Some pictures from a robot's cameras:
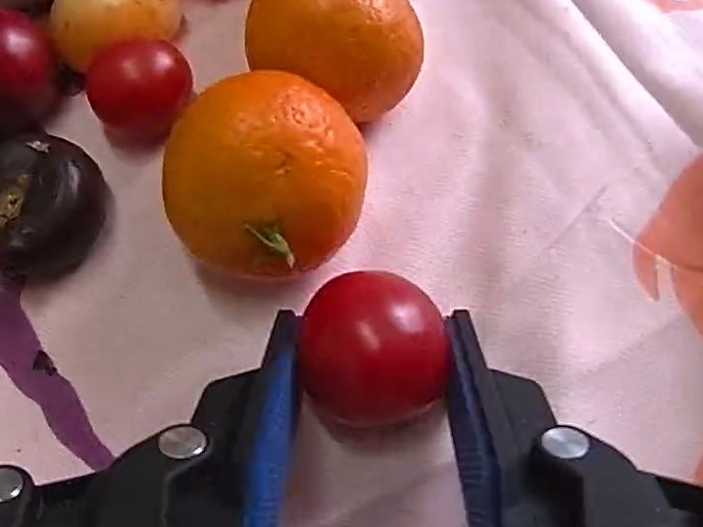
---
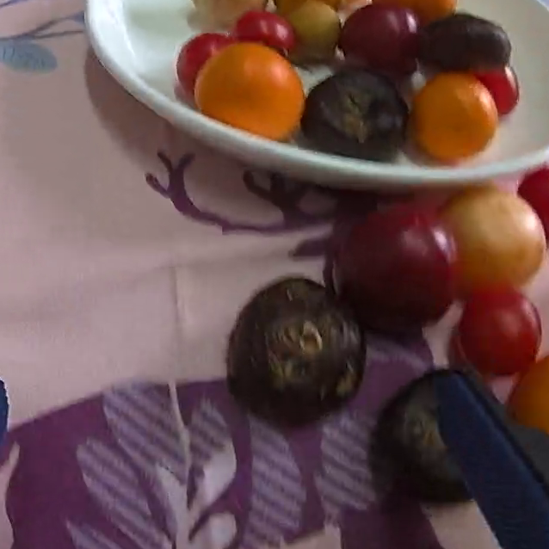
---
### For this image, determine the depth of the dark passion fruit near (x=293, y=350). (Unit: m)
The estimated depth of the dark passion fruit near (x=293, y=350) from the camera is 0.14 meters.

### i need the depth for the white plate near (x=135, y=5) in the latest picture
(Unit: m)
From the lens, the white plate near (x=135, y=5) in the latest picture is about 0.26 meters away.

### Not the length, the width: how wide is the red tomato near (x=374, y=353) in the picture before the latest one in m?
The span of the red tomato near (x=374, y=353) in the picture before the latest one from edge to edge is 0.03 meters.

